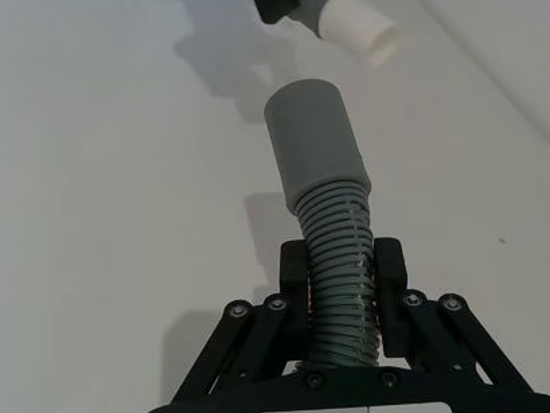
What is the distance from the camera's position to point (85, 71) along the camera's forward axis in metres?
0.351

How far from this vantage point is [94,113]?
1.084 ft

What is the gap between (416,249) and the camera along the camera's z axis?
1.037 ft

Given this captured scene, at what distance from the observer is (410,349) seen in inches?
5.74

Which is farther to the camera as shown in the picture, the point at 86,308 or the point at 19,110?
the point at 19,110

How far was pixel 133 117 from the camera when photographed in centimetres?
33.6

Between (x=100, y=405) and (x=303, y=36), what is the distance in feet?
1.059

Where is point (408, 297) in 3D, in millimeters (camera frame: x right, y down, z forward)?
(38, 26, 149)

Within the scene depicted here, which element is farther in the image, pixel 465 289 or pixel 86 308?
pixel 465 289

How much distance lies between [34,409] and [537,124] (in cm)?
42.8

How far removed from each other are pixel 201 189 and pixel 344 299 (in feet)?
0.570

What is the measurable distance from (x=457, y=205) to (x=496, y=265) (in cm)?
5.0

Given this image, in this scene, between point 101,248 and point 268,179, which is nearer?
point 101,248

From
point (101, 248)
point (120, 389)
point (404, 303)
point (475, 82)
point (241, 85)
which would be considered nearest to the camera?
point (404, 303)

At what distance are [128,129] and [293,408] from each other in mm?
253

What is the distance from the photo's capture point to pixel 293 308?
0.152 meters

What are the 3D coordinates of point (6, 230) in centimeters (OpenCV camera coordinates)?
(-13.0, 1.2, 26.9)

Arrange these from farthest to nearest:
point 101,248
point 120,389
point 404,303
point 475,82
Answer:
point 475,82 > point 101,248 > point 120,389 > point 404,303

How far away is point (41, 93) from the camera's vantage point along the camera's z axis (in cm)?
33.2

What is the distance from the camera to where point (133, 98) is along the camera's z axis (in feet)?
1.136

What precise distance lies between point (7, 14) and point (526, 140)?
15.89 inches

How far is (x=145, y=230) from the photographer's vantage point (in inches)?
11.25

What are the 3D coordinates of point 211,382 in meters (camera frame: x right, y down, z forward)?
(-0.015, 0.043, 0.130)
